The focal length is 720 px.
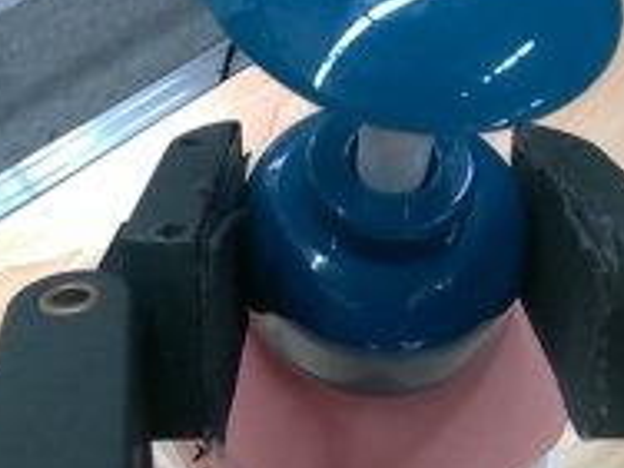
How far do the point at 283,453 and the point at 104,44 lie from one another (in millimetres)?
1394

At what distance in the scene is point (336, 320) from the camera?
0.08m

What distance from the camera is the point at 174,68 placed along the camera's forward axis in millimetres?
1331

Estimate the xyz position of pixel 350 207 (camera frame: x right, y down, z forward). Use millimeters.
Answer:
(4, -3, 81)

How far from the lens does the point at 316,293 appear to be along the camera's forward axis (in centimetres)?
8.4

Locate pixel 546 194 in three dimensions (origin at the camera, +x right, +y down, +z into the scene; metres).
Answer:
(0.030, -0.005, 0.092)

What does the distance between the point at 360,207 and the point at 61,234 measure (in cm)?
32.4

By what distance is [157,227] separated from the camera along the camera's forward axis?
7.8cm

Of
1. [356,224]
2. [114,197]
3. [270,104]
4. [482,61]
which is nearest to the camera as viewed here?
[482,61]

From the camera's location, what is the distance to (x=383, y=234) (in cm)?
7.9

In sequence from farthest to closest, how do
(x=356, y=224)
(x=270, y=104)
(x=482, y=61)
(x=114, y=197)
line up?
(x=270, y=104)
(x=114, y=197)
(x=356, y=224)
(x=482, y=61)

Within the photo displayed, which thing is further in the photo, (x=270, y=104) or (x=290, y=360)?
(x=270, y=104)

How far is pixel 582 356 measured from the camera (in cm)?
8.2

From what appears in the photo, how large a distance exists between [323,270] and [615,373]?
0.03 metres

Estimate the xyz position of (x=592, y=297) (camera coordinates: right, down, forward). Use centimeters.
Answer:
(3.1, 0.7, 7.9)

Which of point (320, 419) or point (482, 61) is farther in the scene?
point (320, 419)

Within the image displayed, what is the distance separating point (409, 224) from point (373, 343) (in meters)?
0.01

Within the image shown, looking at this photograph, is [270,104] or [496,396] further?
[270,104]

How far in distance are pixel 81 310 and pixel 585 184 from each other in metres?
0.06

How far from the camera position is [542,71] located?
2.35 inches

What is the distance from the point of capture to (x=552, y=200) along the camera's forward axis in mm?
90

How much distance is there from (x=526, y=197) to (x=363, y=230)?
0.098 feet

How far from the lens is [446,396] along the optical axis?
9.6cm
